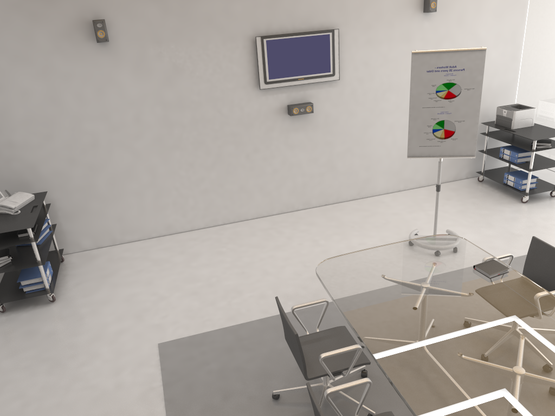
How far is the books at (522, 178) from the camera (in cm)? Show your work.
Endpoints: (505, 172), (536, 182)
Actual span ≈ 42.7 cm
Span in the image = √((536 − 505)² + (182 − 172)²) = 33 px
Focal length ≈ 480 px
Distance from the camera = focal length × actual span ÷ span in the image = 480 × 42.7 ÷ 33 = 621.1 cm
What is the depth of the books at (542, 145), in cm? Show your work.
Endpoints: (535, 145), (551, 146)
Actual span ≈ 19.5 cm
Span in the image = √((551 − 535)² + (146 − 145)²) = 16 px
Distance from the camera = focal length × actual span ÷ span in the image = 480 × 19.5 ÷ 16 = 585.0 cm
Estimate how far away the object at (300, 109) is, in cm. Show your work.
Endpoints: (287, 110), (313, 107)
Actual span ≈ 31.4 cm
Span in the image = √((313 − 287)² + (110 − 107)²) = 26 px
Distance from the camera = focal length × actual span ÷ span in the image = 480 × 31.4 ÷ 26 = 579.7 cm
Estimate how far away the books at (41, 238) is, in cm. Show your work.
Endpoints: (17, 245), (50, 225)
Actual span ≈ 40.8 cm
Span in the image = √((50 − 17)² + (245 − 225)²) = 39 px
Distance from the camera = focal length × actual span ÷ span in the image = 480 × 40.8 ÷ 39 = 502.2 cm
